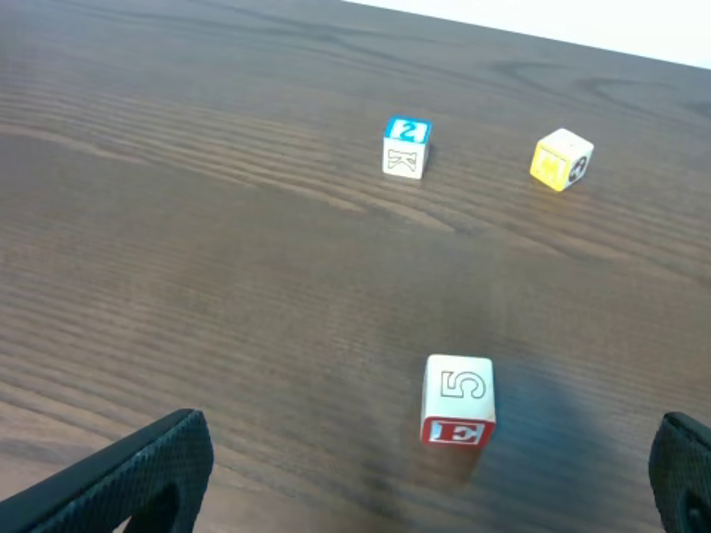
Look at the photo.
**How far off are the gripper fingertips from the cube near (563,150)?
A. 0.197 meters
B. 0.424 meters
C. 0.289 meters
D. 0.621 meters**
C

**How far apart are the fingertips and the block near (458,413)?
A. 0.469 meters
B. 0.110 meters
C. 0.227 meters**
B

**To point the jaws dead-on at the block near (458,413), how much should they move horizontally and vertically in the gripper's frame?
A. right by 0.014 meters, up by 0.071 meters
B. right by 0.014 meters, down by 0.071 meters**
B

